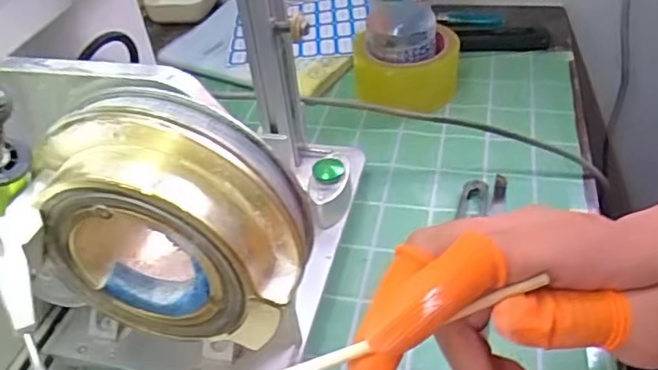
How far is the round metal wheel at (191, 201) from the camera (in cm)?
23.8
